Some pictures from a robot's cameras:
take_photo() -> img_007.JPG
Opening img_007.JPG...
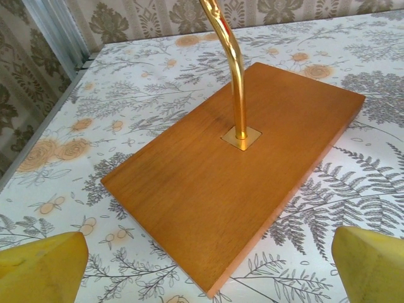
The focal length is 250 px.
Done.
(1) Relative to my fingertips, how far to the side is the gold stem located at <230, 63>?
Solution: 1.5cm to the right
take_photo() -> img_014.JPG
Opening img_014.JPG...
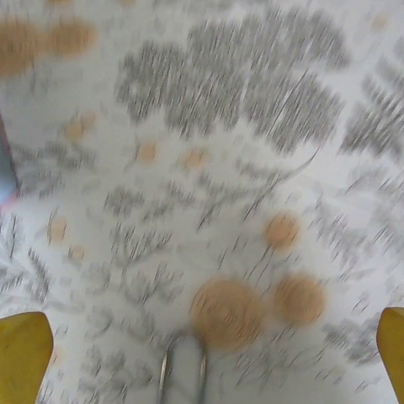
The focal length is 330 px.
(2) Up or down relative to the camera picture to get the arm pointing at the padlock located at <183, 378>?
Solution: down
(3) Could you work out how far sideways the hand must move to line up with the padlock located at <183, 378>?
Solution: 1.5cm to the left
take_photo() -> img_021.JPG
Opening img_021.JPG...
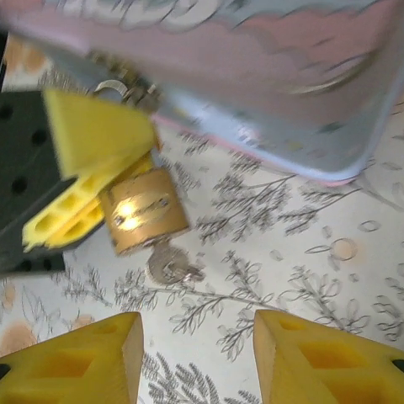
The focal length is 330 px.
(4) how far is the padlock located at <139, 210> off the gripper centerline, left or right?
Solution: 2.1cm to the left
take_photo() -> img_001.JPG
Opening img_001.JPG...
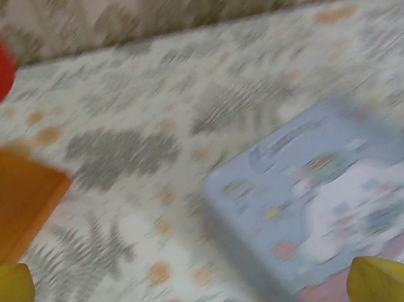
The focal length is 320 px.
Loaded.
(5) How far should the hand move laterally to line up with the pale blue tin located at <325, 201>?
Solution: 10.4cm to the right
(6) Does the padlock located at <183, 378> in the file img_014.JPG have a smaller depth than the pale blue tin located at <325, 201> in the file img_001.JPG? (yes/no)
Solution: yes
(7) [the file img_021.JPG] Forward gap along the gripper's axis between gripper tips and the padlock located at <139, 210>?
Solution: 3.7cm
